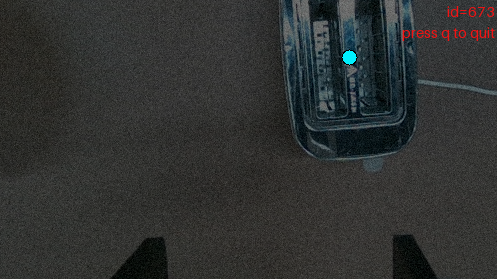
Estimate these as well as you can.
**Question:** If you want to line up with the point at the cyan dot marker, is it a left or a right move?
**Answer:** right

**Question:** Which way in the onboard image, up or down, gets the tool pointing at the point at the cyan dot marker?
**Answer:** up

